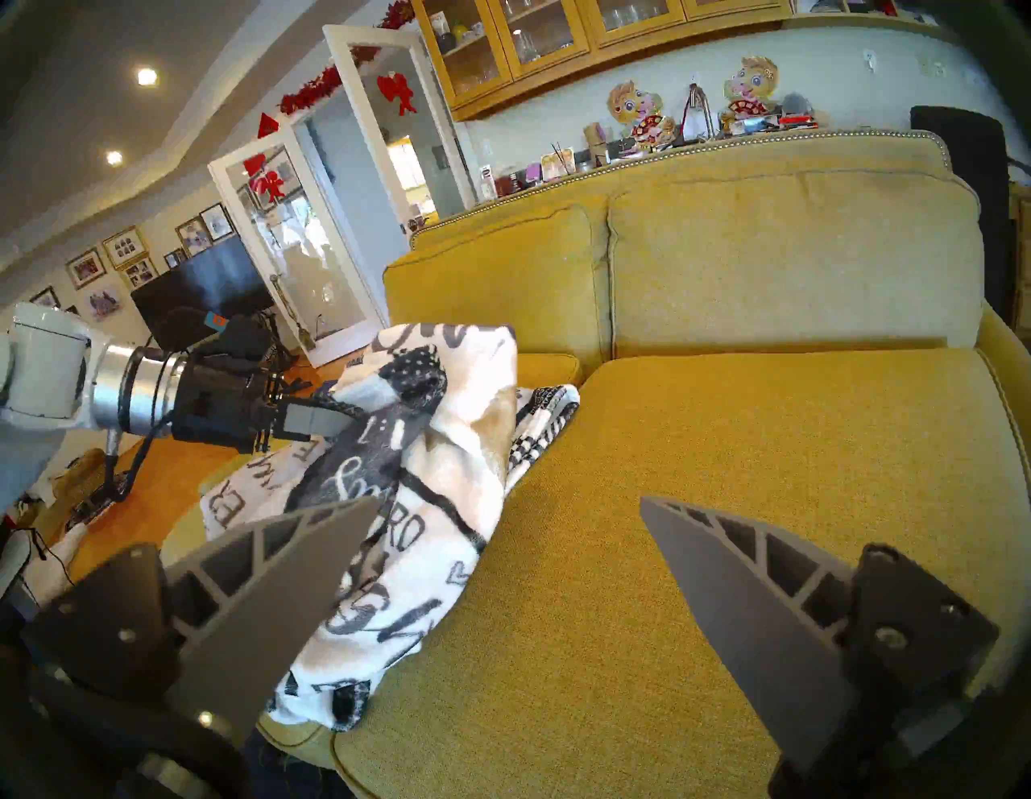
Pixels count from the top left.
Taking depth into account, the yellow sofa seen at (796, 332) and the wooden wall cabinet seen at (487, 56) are 83 inches apart.
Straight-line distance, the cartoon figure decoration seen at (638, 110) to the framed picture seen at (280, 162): 115 inches.
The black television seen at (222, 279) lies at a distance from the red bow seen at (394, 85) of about 115 inches.
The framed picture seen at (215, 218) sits 151 inches from the camera.
